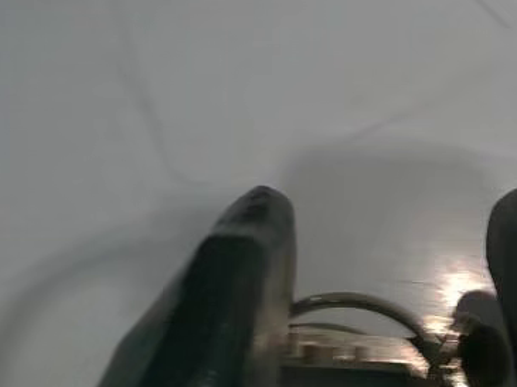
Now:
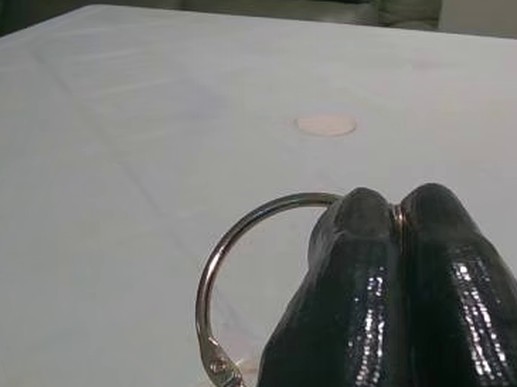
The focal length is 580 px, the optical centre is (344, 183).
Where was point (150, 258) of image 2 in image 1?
out of view
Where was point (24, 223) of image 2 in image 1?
[282, 40]
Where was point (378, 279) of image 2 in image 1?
on the gripper
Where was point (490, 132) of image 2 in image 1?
out of view
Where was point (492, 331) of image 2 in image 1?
on the gripper
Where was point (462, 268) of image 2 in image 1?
on the gripper
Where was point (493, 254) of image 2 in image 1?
on the gripper
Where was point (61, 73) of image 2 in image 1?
out of view
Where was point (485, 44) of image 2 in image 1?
out of view
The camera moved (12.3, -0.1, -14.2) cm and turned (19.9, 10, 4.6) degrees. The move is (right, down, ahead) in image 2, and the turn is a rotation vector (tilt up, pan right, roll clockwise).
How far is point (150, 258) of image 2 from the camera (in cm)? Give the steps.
Match in image 1: out of view, so can't triangulate
Depth ≈ 28.9 cm
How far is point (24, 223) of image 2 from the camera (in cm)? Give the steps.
Match in image 1: (282, 40)
Lens distortion: small
With the camera's turn undone = (282, 40) rotated by (-19.9, -10, -4.6) degrees = (175, 253)
Shift in x = 175 − 24 = 151 px
Pixels from centre = 175 − 344 = -169 px
Depth = (focal length × move right − pixels from centre × move ahead) ÷ shift = (580 × 12.3 − (-169) × (-14.2)) ÷ 151 = (7134 − 2399.8) ÷ 151 = 4734.2 ÷ 151 = 31.4 cm
